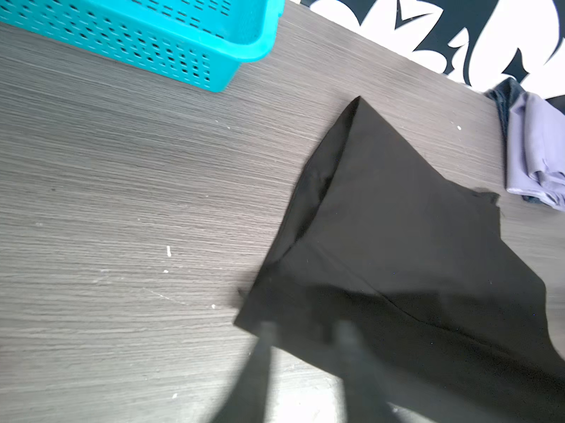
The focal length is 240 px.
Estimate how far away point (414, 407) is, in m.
0.287
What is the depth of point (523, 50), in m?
0.478
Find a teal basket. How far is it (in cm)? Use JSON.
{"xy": [189, 40], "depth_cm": 18.0}
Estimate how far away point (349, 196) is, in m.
0.318
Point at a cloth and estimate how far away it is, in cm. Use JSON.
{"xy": [552, 168], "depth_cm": 45.4}
